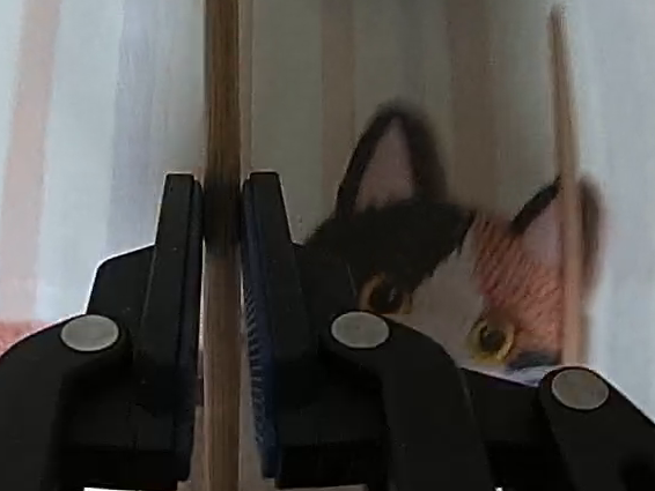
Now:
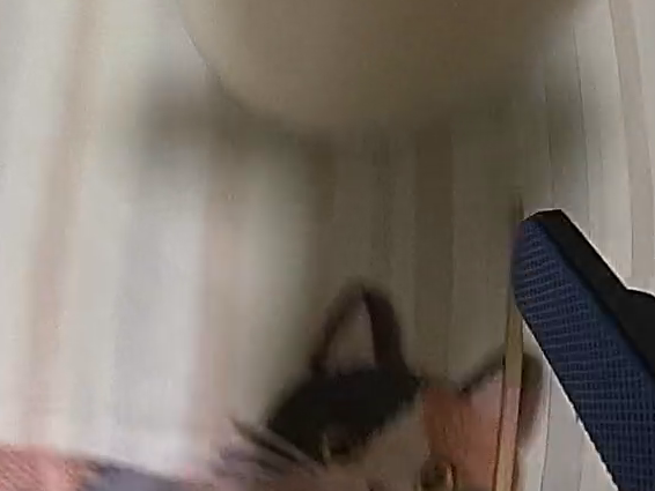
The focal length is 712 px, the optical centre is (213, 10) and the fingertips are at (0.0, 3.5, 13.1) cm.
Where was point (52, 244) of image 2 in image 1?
[34, 80]
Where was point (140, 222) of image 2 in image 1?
[133, 46]
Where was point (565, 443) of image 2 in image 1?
[634, 293]
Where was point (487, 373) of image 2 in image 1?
[541, 208]
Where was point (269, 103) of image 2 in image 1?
out of view
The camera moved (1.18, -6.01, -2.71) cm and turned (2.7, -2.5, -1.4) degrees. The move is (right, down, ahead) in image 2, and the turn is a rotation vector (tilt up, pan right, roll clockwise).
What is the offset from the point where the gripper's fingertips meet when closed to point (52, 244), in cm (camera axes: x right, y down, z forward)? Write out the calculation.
Same point in image 1: (34, 80)
Lens distortion: too large to triangulate
Depth by eye: about 26.3 cm
Right of the camera: about -6.3 cm
Down from the camera: about 9.2 cm
Offset = (right, down, depth) - fingertips = (-6.3, 9.2, 26.3) - (0.0, 3.5, 13.1) = (-6.3, 5.7, 13.2) cm
Between the fingers? no
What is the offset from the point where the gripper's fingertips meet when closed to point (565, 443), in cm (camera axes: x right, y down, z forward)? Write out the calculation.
Same point in image 1: (634, 293)
Lens distortion: too large to triangulate
Depth by eye: about 21.8 cm
Right of the camera: about 14.0 cm
Down from the camera: about 17.2 cm
Offset = (right, down, depth) - fingertips = (14.0, 17.2, 21.8) - (0.0, 3.5, 13.1) = (14.0, 13.7, 8.7) cm
Between the fingers? no
